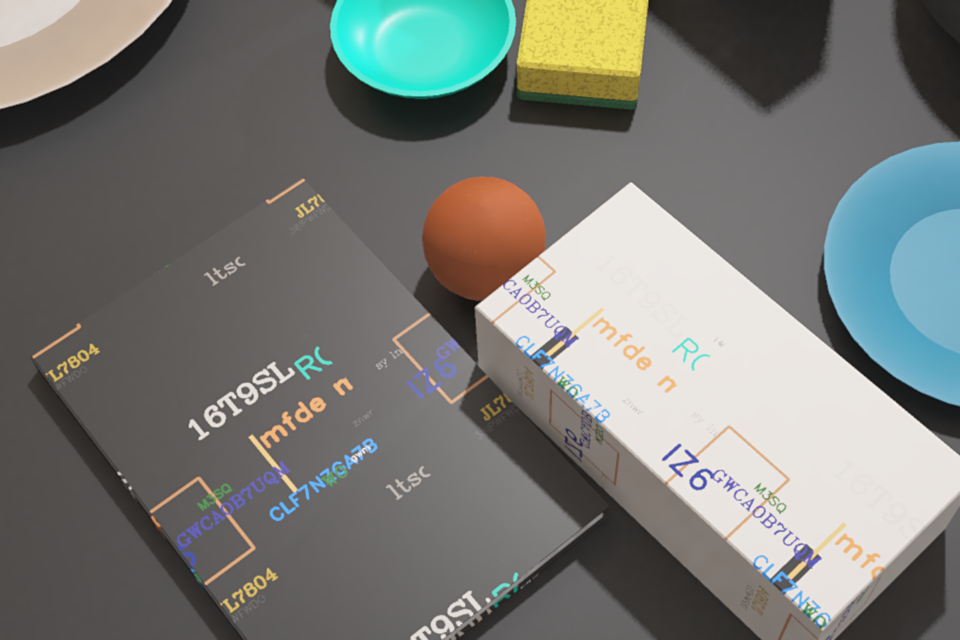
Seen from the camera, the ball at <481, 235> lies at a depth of 65.7 cm.
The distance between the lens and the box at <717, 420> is 60.3 cm.
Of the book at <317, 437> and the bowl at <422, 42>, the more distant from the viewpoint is the bowl.
